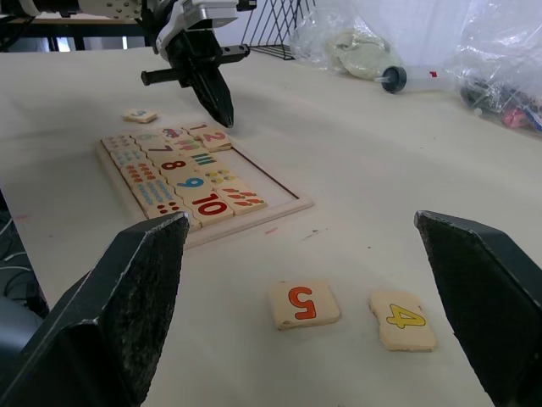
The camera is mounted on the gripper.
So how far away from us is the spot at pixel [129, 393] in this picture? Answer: 6.3 cm
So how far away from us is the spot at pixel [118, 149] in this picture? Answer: 31.7 cm
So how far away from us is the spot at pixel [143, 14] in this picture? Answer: 36.0 cm
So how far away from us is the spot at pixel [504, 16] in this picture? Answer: 51.8 cm
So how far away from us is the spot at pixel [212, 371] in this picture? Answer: 14.5 cm
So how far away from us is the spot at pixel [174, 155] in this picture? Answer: 31.2 cm
